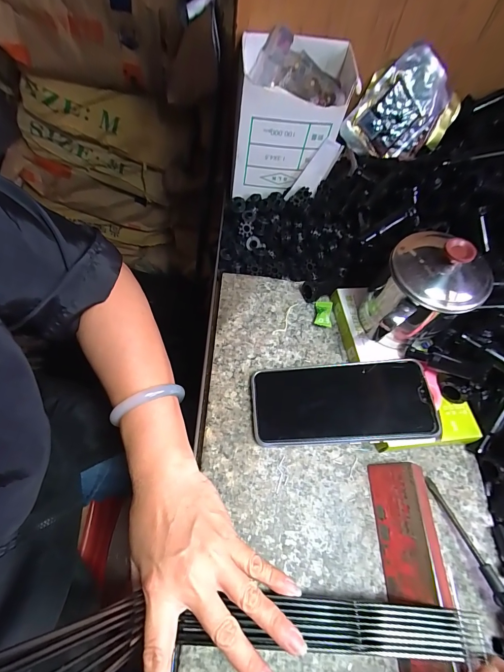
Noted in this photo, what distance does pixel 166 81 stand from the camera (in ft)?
2.40

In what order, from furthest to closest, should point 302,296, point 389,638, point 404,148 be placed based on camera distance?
1. point 404,148
2. point 302,296
3. point 389,638

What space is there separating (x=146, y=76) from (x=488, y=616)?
3.390ft

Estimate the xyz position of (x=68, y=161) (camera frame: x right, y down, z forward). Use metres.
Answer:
(-0.583, -0.536, 1.002)

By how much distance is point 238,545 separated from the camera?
0.23m

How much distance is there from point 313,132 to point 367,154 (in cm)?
10.7

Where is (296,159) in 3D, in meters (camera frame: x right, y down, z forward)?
(0.049, -0.213, 0.427)

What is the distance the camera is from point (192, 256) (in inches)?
49.03

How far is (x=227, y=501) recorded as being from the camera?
0.26 metres

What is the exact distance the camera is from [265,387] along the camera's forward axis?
0.31m

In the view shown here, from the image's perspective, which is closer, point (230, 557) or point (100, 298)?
point (230, 557)

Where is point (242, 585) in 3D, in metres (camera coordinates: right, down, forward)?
(-0.007, 0.177, 0.209)

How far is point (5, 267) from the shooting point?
0.22 metres

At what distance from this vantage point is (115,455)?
38.9cm

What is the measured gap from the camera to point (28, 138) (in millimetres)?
969

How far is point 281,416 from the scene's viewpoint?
0.972 ft

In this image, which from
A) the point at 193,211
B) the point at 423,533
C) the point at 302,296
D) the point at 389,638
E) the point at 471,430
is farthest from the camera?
the point at 193,211

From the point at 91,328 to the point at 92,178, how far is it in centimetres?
100.2

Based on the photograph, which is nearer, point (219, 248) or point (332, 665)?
point (332, 665)

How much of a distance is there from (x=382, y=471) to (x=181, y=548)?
0.607 ft

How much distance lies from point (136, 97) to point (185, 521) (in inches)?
37.41

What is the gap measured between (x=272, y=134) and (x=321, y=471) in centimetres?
37.3

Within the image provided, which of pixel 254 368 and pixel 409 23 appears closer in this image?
pixel 254 368
